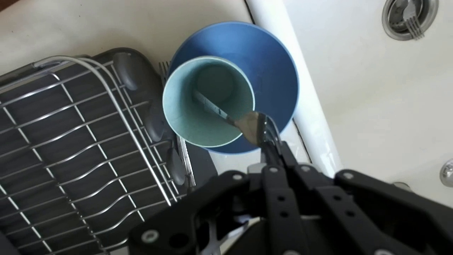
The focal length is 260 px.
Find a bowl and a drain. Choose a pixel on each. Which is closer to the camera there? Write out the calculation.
Bowl: pixel (277, 70), depth ≈ 34.6 cm
Drain: pixel (393, 24), depth ≈ 54.6 cm
Comparison: 34.6 < 54.6
Closer to the camera: bowl
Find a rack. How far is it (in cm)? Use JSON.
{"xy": [122, 115], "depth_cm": 28.3}
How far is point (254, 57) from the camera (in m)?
0.364
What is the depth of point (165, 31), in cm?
36.6
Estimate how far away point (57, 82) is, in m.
0.342
